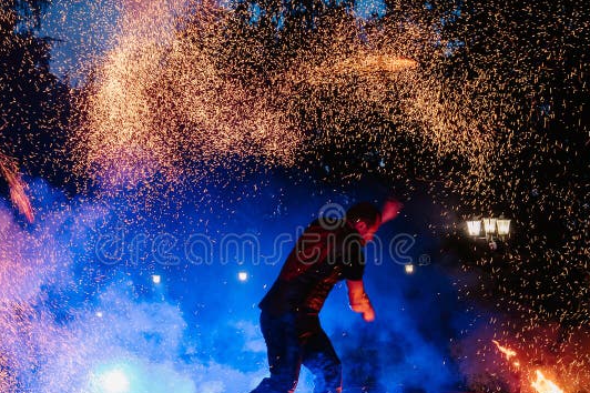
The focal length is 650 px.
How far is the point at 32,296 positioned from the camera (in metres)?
12.6

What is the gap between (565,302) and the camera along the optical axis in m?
11.2

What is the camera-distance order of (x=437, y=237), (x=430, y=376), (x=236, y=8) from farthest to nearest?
(x=236, y=8) > (x=437, y=237) > (x=430, y=376)

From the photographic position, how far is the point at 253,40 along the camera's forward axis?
2247 centimetres

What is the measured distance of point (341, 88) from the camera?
19720 mm

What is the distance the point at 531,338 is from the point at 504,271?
3033 mm

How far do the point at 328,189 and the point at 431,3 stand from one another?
784cm

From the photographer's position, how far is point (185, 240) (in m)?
24.5

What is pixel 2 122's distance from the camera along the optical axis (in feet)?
65.2

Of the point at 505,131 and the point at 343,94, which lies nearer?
the point at 505,131

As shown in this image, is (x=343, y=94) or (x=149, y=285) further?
(x=149, y=285)

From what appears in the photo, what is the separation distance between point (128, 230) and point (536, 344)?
1576 cm

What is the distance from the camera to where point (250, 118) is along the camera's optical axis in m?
22.8

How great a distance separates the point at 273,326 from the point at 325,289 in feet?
1.61

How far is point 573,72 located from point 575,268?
3.70 m

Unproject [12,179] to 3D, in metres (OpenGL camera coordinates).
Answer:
(-8.57, 0.53, -19.25)

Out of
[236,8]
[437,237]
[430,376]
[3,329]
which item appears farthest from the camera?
[236,8]

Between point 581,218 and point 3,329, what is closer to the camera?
point 3,329

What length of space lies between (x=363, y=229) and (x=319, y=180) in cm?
1666

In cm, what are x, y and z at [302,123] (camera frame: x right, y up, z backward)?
(22, 229, -2061)

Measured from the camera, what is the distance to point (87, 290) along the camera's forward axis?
1917 centimetres

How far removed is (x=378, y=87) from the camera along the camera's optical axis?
60.6 ft

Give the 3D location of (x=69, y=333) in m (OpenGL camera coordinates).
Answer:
(-5.33, -3.23, -14.84)
